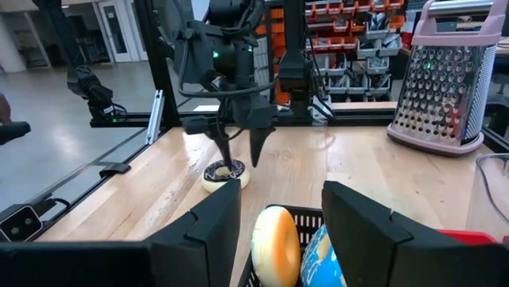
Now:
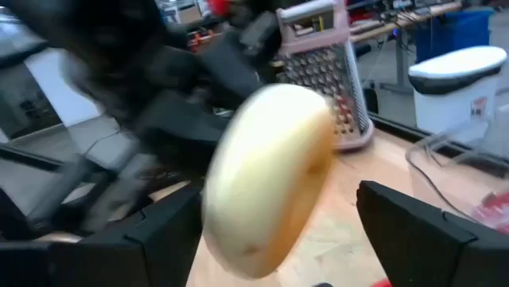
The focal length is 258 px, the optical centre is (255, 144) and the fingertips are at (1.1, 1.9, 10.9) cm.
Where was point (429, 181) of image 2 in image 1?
[486, 186]
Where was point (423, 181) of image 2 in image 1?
[481, 185]
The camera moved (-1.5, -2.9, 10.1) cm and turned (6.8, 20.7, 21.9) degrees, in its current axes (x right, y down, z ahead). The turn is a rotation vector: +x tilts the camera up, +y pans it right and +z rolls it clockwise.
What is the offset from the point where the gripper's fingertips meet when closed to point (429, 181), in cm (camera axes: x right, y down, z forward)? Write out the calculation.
In image 1: (486, 186)
Lens distortion: small
Corrected for the turn = (486, 186) rotated by (-6.8, -20.7, -21.9) degrees = (361, 149)
Disparity in x = 361 − 429 = -68 px
Pixels from centre = 361 − 255 = 106 px
Depth = (focal length × move right − pixels from centre × move ahead) ÷ disparity = (258 × (-1.5) − 106 × 10.1) ÷ (-68) = (-387 − 1070.6) ÷ (-68) = -1457.6 ÷ (-68) = 21.4 cm
Right of the camera ≈ 14.6 cm
Down from the camera ≈ 3.1 cm
From the fingertips = (right, down, depth) − fingertips = (14.6, 3.1, 21.4) − (1.1, 1.9, 10.9) = (13.5, 1.2, 10.5) cm
Between the fingers? no
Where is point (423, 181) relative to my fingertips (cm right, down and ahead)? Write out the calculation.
In image 1: (481, 185)
Lens distortion: small
Corrected for the turn = (481, 185) rotated by (-6.8, -20.7, -21.9) degrees = (358, 149)
Disparity in x = 358 − 423 = -65 px
Pixels from centre = 358 − 255 = 103 px
Depth = (focal length × move right − pixels from centre × move ahead) ÷ disparity = (258 × (-1.5) − 103 × 10.1) ÷ (-65) = (-387 − 1040.3) ÷ (-65) = -1427.3 ÷ (-65) = 22.0 cm
Right of the camera ≈ 14.5 cm
Down from the camera ≈ 3.1 cm
From the fingertips = (right, down, depth) − fingertips = (14.5, 3.1, 22.0) − (1.1, 1.9, 10.9) = (13.4, 1.2, 11.1) cm
Between the fingers? no
